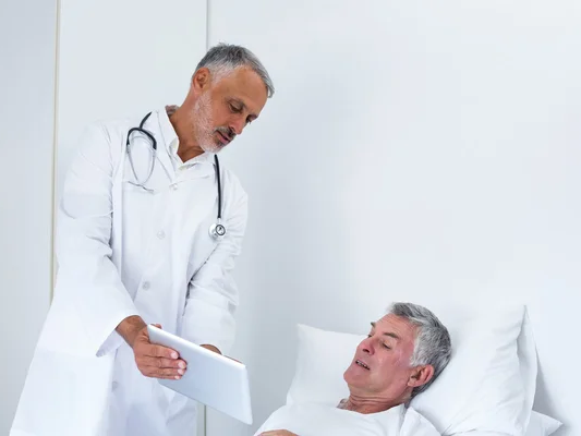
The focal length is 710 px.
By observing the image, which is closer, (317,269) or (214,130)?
(214,130)

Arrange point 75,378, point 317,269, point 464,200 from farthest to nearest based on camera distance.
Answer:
point 317,269
point 464,200
point 75,378

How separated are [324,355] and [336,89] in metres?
0.88

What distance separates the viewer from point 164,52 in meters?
2.71

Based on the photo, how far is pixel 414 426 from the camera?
1.56m

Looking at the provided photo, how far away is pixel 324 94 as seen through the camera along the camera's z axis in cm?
239

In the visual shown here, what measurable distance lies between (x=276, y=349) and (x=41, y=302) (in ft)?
2.57

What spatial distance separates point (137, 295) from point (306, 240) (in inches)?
29.6

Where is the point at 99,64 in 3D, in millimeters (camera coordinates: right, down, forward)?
(-655, -526, 2448)

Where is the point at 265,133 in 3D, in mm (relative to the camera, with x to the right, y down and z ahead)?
(-91, -307, 2587)

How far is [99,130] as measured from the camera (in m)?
1.81

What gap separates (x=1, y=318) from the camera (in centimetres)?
216

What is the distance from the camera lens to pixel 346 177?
228 cm

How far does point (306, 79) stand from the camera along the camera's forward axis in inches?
96.9

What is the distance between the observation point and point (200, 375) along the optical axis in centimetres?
138

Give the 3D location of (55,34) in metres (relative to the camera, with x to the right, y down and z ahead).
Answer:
(-0.76, -0.59, 2.31)

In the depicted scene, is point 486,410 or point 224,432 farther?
point 224,432

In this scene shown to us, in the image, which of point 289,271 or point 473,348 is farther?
point 289,271

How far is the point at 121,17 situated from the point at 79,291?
4.20 feet

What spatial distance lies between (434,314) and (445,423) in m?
0.34

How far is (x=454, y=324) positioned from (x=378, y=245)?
0.35 meters

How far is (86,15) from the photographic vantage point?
7.90 feet

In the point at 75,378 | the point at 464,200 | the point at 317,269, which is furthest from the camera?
the point at 317,269
